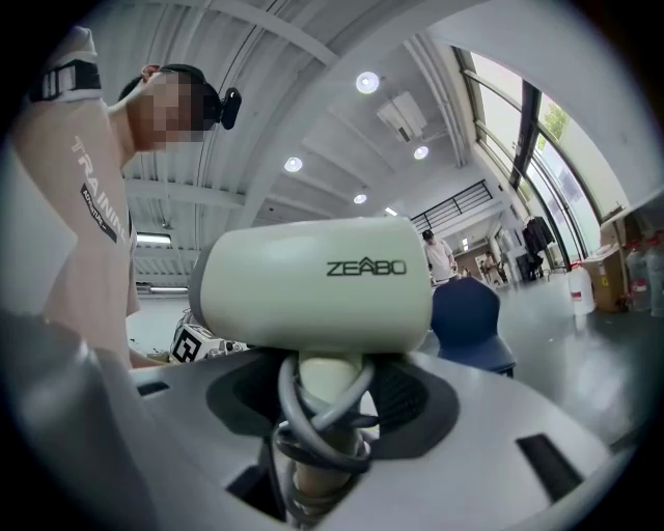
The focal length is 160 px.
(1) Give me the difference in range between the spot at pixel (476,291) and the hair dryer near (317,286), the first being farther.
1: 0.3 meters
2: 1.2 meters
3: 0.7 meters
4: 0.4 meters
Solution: 3
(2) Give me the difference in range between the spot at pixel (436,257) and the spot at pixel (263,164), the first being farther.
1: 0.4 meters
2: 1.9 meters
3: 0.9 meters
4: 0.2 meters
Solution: 3
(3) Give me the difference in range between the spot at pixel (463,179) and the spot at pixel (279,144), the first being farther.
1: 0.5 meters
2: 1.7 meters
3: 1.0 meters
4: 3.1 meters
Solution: 4
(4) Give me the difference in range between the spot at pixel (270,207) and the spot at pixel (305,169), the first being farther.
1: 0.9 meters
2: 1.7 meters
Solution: 1
